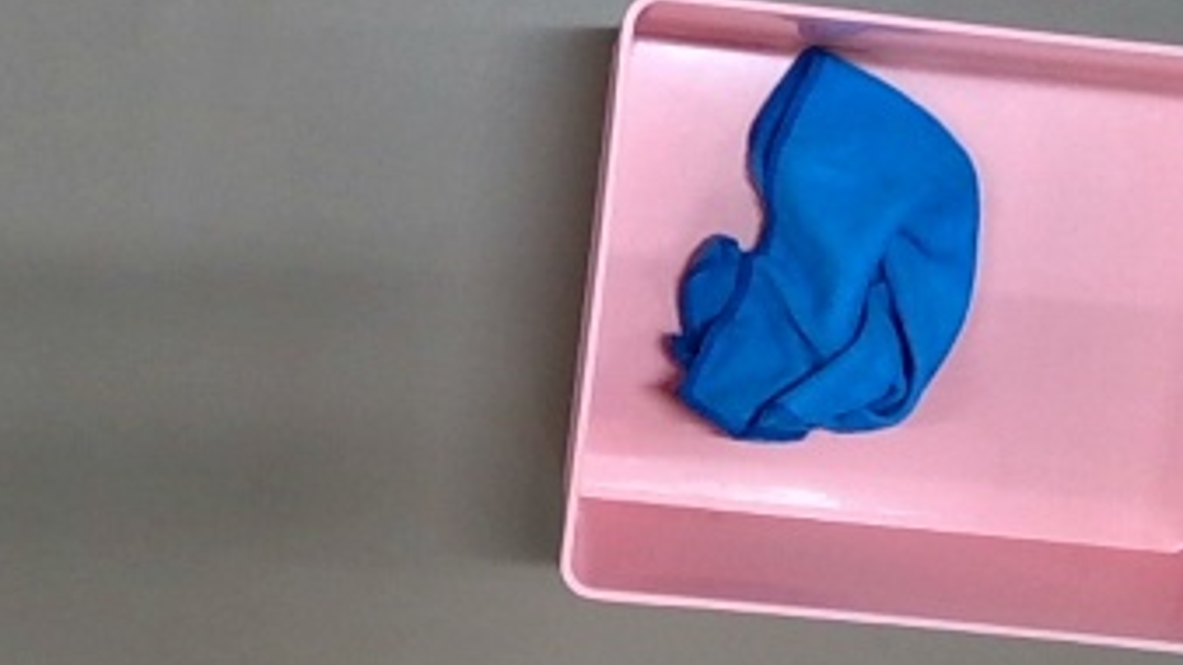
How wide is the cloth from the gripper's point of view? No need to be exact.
Approx. 100 millimeters

